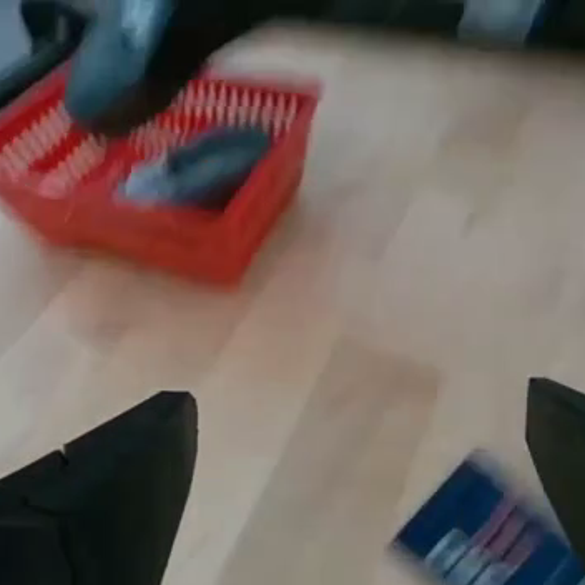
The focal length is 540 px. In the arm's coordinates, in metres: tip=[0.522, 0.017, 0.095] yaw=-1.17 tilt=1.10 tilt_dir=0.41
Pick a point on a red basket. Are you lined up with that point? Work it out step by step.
Red basket: pixel (55, 168)
Going straight down, the gripper lands at: (349, 558)
Error right in the picture: about -0.158 m
Error up in the picture: about 0.207 m
Picture right, in the arm's axes = (cos(yaw), sin(yaw)) = (cos(-1.17), sin(-1.17)) = (0.390, -0.921)
Picture up, in the arm's axes = (-sin(yaw), cos(yaw)) = (0.921, 0.390)
Move = error right * picture right + error up * picture up = -0.158 * (0.390, -0.921) + 0.207 * (0.921, 0.390) = (0.129, 0.226) m
Target = tip + move = (0.522, 0.017) + (0.129, 0.226) = (0.651, 0.243) m
Distance to move = sqrt(0.129^2 + 0.226^2) = 0.260 m
Lined up (within 0.02 m)? 0.260 >= 0.02, so no
